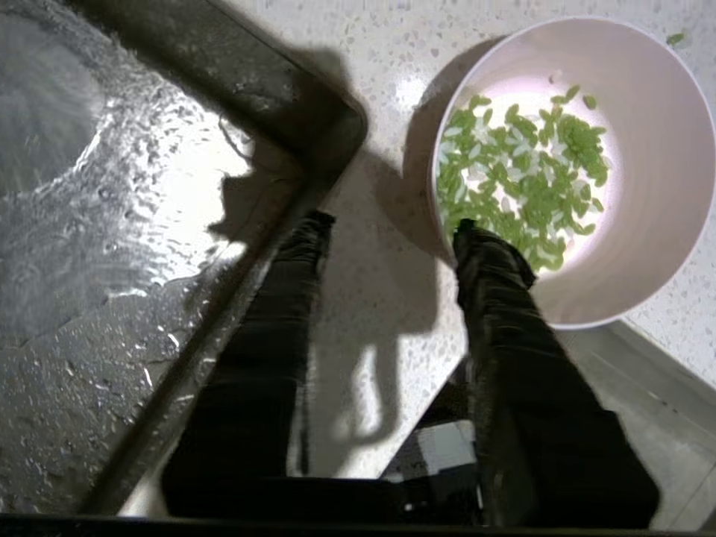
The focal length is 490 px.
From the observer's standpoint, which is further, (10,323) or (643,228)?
(10,323)

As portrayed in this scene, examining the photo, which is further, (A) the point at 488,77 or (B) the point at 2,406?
(B) the point at 2,406

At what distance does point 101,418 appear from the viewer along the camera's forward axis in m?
0.433

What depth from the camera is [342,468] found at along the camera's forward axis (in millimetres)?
246

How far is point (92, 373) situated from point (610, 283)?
16.57 inches

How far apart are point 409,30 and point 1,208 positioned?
373mm

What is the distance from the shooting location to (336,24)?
8.77 inches

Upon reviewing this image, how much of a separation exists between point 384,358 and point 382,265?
4.6 cm

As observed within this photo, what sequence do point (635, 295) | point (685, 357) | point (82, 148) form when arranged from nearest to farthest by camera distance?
1. point (635, 295)
2. point (685, 357)
3. point (82, 148)

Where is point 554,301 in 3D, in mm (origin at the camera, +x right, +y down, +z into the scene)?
(84, 14, 210)

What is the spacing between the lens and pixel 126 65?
15.49 inches

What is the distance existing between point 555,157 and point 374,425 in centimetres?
15.4

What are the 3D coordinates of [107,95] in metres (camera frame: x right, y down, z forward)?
(-0.208, -0.144, 0.395)

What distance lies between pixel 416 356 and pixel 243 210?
9.38 inches

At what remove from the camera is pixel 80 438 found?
1.421 feet

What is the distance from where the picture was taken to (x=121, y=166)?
0.406 m

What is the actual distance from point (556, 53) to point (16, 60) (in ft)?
1.339

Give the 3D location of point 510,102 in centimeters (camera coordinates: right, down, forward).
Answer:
(6.7, -7.3, 21.6)

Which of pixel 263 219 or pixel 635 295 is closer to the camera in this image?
pixel 635 295

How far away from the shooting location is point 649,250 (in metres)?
0.209

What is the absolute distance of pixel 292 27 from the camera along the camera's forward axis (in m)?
0.220

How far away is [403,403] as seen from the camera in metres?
0.248

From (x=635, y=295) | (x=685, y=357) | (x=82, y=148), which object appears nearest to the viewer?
(x=635, y=295)
